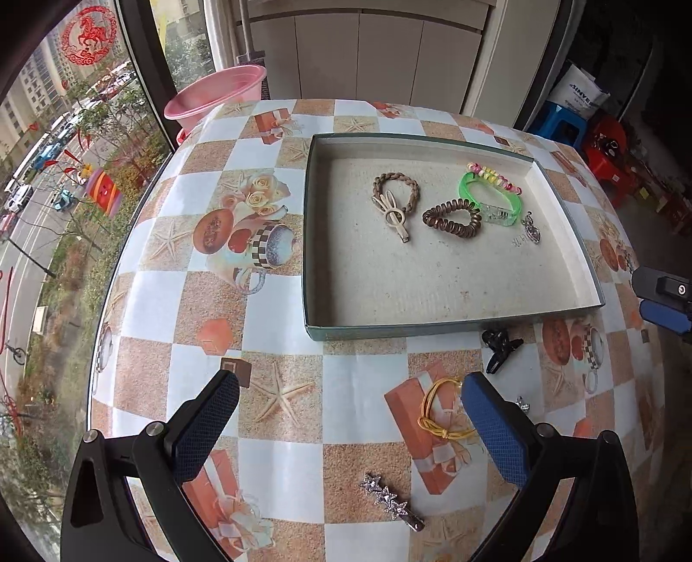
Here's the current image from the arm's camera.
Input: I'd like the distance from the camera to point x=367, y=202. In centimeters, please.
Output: 24.8
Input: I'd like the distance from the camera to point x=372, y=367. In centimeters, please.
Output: 19.1
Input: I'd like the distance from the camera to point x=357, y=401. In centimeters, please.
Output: 18.0
